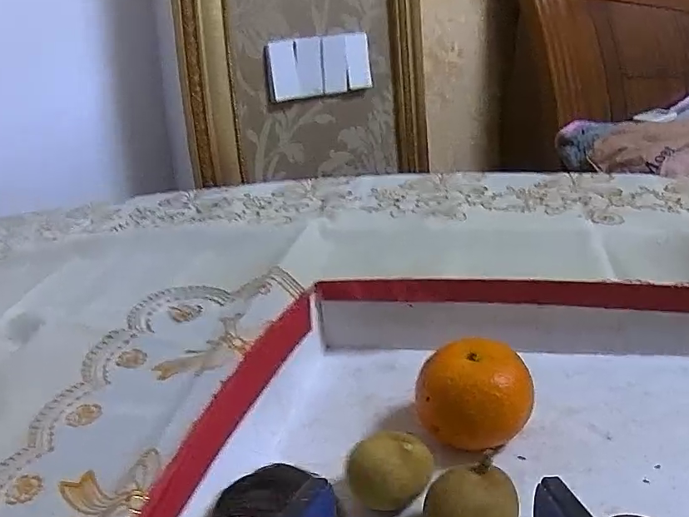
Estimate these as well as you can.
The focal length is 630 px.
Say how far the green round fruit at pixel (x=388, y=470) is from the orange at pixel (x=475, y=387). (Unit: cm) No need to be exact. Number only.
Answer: 4
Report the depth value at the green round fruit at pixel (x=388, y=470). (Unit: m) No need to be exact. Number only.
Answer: 0.19
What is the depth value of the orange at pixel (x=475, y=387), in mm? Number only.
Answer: 214
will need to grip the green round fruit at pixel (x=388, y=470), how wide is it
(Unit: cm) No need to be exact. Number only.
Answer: 3
